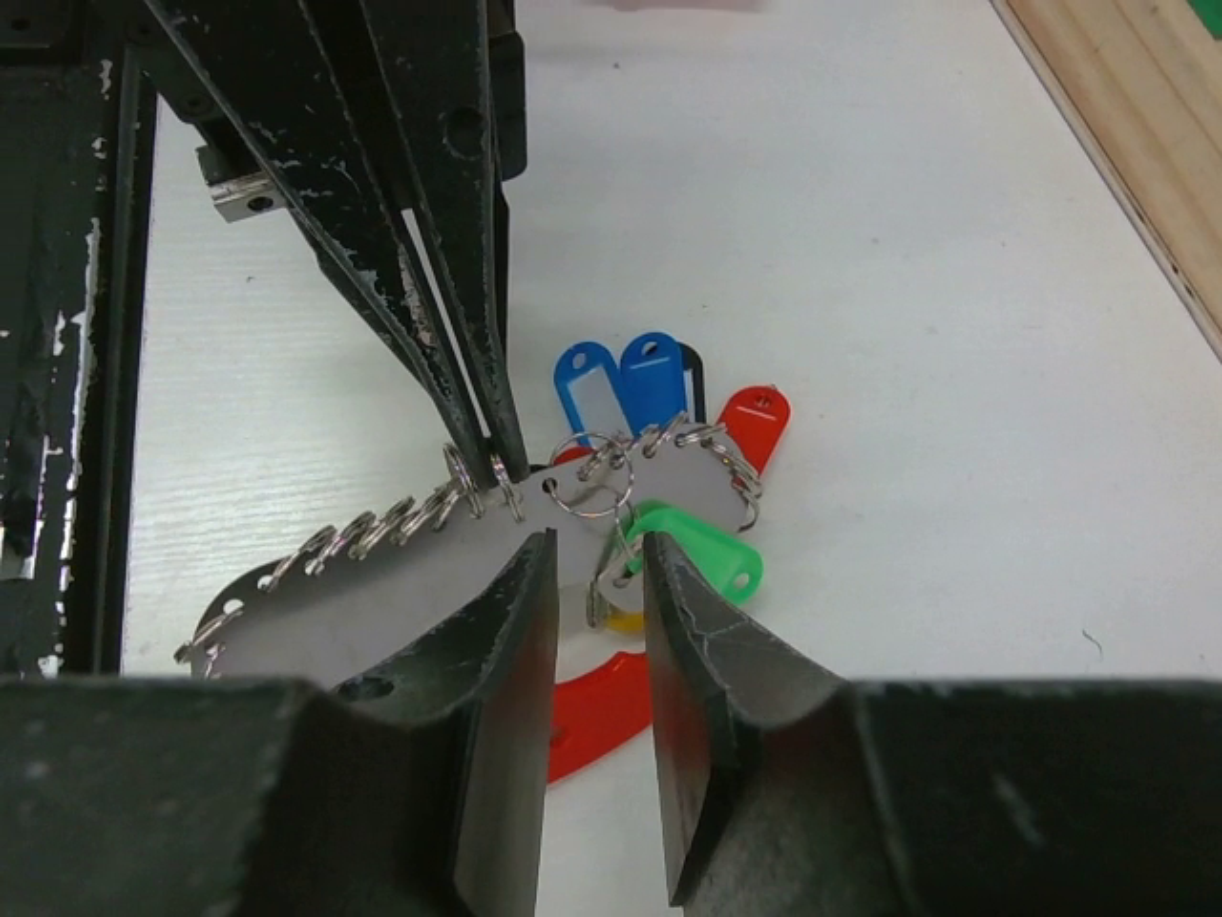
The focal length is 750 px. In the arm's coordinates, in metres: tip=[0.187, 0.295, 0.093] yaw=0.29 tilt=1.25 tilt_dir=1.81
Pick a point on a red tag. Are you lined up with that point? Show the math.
Red tag: at (753, 415)
Spot straight below the gripper: (558, 612)
Offset right in the image ~ 0.062 m
Offset up in the image ~ 0.064 m
Image right, in the arm's axes = (cos(yaw), sin(yaw)) = (cos(0.29), sin(0.29)) = (0.958, 0.286)
Image up, in the arm's axes = (-sin(yaw), cos(yaw)) = (-0.286, 0.958)
Move = offset right * image right + offset up * image up = 0.062 * (0.958, 0.286) + 0.064 * (-0.286, 0.958) = (0.041, 0.079) m
Goal = tip + move = (0.187, 0.295) + (0.041, 0.079) = (0.228, 0.374) m
Length of the move = sqrt(0.041**2 + 0.079**2) = 0.089 m
Lined up (within 0.02 m)? 0.089 >= 0.02, so no
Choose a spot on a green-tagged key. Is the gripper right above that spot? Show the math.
Green-tagged key: at (728, 562)
Spot straight below the gripper: (558, 612)
Offset right in the image ~ 0.045 m
Offset up in the image ~ 0.010 m
Image right, in the arm's axes = (cos(yaw), sin(yaw)) = (cos(0.29), sin(0.29)) = (0.958, 0.286)
Image up, in the arm's axes = (-sin(yaw), cos(yaw)) = (-0.286, 0.958)
Move = offset right * image right + offset up * image up = 0.045 * (0.958, 0.286) + 0.010 * (-0.286, 0.958) = (0.040, 0.022) m
Goal = tip + move = (0.187, 0.295) + (0.040, 0.022) = (0.227, 0.317) m
Length of the move = sqrt(0.040**2 + 0.022**2) = 0.046 m
Lined up (within 0.02 m)? 0.046 >= 0.02, so no
